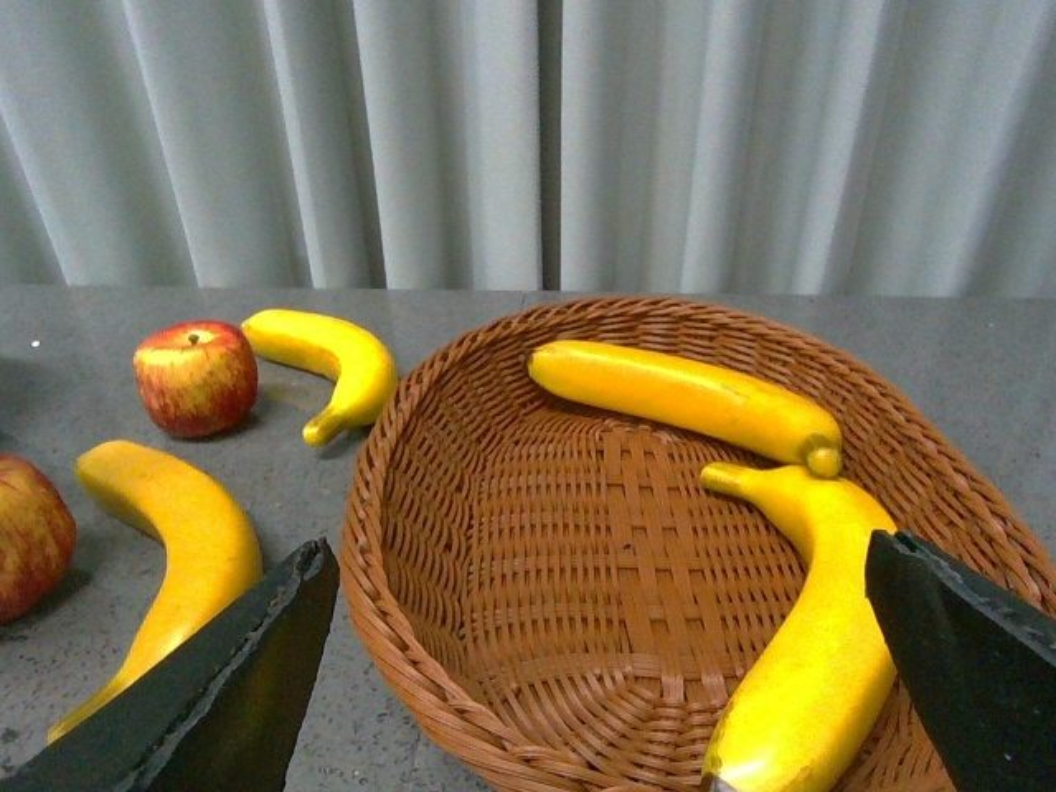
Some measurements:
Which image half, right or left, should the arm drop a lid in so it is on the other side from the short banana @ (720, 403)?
left
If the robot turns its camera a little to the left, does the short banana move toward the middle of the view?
no
